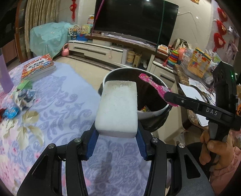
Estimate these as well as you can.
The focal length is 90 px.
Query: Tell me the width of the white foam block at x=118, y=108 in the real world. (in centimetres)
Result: 4.5 cm
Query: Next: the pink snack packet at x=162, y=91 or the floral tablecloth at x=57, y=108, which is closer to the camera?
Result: the pink snack packet
